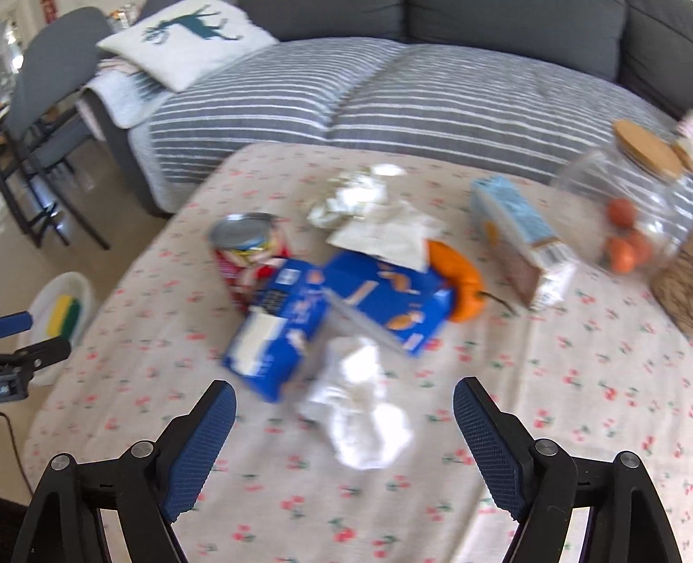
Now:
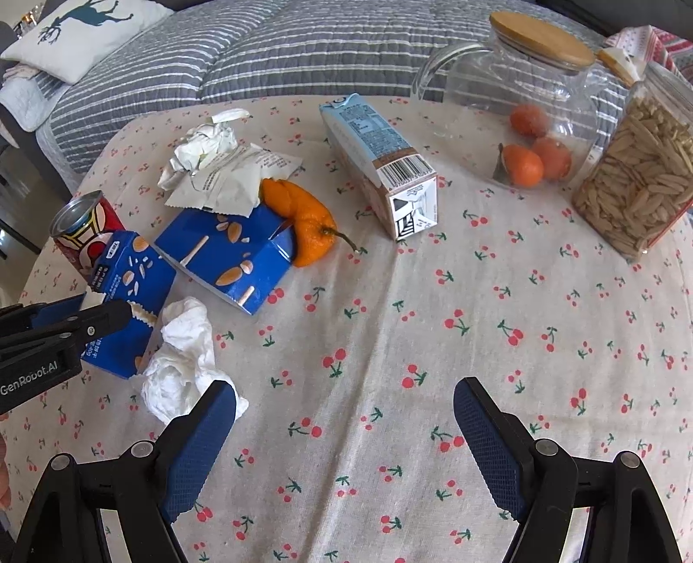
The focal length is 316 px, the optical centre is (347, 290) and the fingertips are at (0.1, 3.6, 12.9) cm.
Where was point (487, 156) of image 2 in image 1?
[591, 242]
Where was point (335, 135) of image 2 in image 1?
[487, 211]
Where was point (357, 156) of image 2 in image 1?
[512, 235]
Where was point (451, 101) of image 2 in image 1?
[566, 188]
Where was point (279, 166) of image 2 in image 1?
[433, 228]
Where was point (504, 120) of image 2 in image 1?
[602, 209]
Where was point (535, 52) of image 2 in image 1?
[644, 165]
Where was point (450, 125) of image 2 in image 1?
[563, 210]
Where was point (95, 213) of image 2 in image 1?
[272, 237]
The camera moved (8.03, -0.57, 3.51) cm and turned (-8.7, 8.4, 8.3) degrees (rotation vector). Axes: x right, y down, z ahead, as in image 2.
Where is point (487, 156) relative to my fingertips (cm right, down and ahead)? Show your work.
Match in image 1: (591, 242)
Lens distortion: too large to triangulate
Depth by eye ~ 21.3 cm
Right of the camera ~ 11.0 cm
Down from the camera ~ -10.4 cm
From the fingertips = (right, down, depth) - fingertips = (11.0, -10.4, 21.3) - (0.1, 3.6, 12.9) = (10.9, -14.0, 8.4) cm
Would closing now pinch that exact spot? no
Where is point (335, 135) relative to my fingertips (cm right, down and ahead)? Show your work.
Match in image 1: (487, 211)
Lens distortion: too large to triangulate
Depth by eye ~ 20.9 cm
Right of the camera ~ -0.9 cm
Down from the camera ~ -11.2 cm
From the fingertips = (right, down, depth) - fingertips = (-0.9, -11.2, 20.9) - (0.1, 3.6, 12.9) = (-1.0, -14.8, 8.0) cm
Would closing now pinch that exact spot? no
